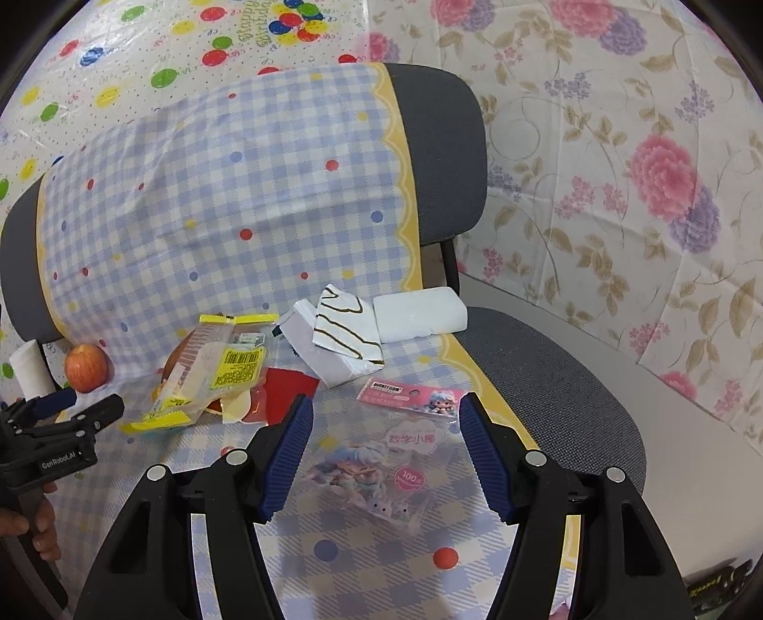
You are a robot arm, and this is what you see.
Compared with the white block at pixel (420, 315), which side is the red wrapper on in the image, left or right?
Left
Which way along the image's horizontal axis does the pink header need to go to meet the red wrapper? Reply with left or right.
Left
